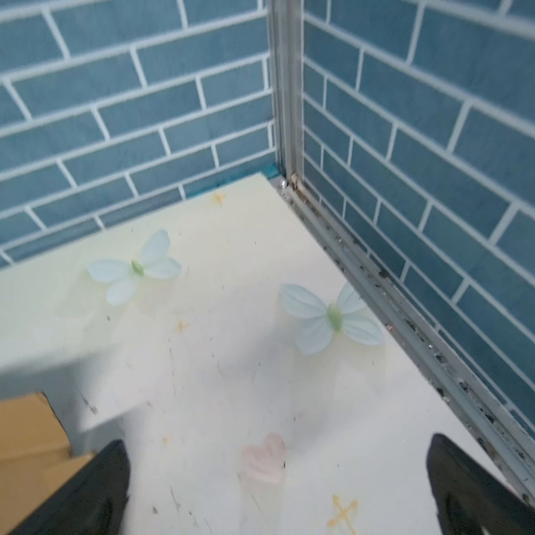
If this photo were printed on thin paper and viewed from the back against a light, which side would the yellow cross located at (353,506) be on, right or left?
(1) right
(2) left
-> 2
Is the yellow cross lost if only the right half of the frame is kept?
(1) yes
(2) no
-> 2
